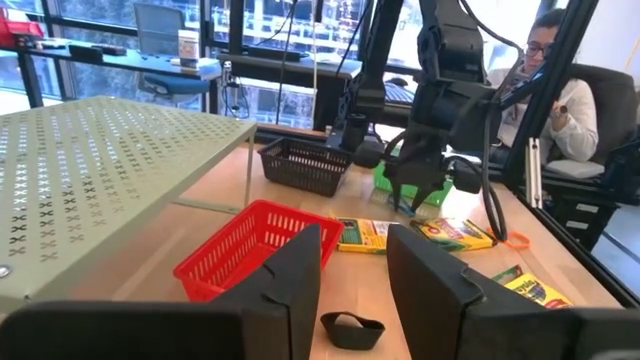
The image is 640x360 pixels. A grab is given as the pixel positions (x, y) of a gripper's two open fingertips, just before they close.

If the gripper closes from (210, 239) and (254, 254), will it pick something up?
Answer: Yes

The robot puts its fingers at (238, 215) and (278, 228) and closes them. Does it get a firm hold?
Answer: No

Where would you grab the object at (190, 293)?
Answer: [[189, 320], [213, 297]]

